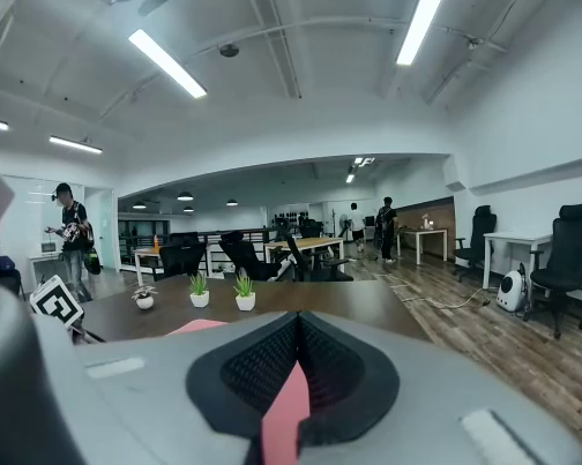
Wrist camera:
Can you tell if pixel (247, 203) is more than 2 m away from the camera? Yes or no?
Yes

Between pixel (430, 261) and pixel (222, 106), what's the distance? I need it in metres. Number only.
5.356

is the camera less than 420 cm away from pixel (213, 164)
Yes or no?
Yes

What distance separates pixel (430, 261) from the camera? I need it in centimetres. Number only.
312.2

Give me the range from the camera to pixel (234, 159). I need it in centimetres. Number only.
288.8

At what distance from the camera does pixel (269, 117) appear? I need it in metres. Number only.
2.695

